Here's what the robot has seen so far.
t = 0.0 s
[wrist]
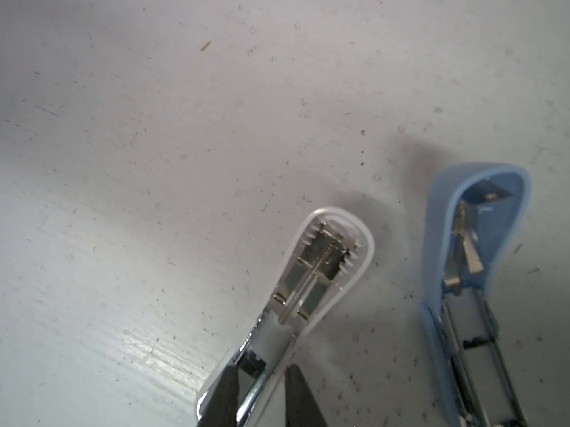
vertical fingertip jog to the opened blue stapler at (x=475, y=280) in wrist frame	19 mm up
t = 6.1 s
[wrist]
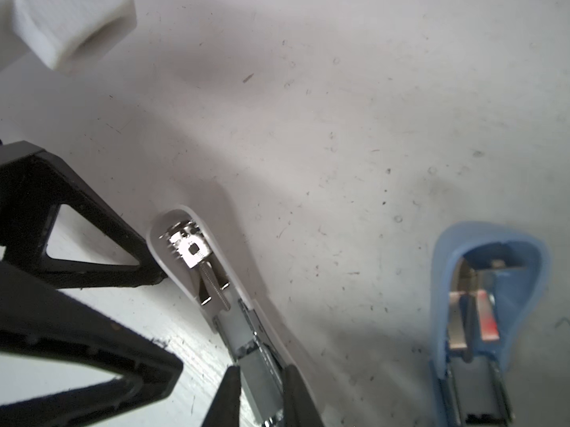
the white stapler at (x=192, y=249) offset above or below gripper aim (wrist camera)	16 mm up
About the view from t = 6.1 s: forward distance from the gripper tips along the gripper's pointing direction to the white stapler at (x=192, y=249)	54 mm
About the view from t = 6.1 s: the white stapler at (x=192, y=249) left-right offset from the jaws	33 mm to the left
